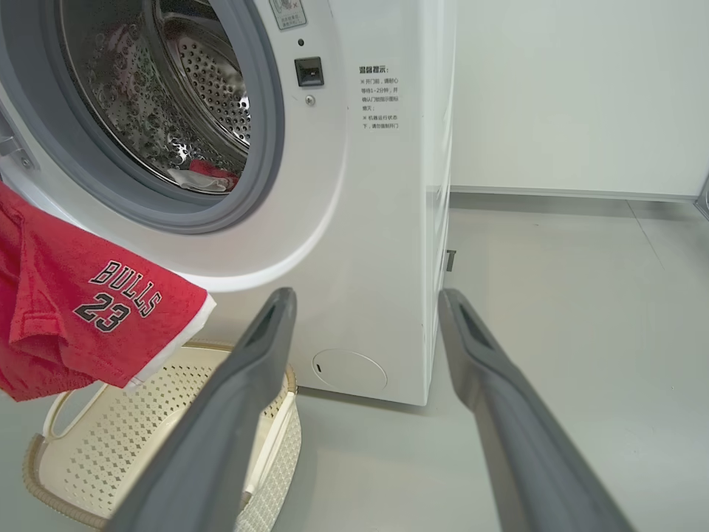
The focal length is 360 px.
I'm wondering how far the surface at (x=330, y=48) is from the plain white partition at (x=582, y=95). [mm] Approx. 661 millimetres.
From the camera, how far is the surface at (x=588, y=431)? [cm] Approx. 48.2 centimetres.
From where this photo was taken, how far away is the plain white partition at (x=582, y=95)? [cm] Approx. 70.1 centimetres.
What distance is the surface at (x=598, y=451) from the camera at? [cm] Approx. 46.2 centimetres.
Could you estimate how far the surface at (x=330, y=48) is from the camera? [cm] Approx. 26.0 centimetres.
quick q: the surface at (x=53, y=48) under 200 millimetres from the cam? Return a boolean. False
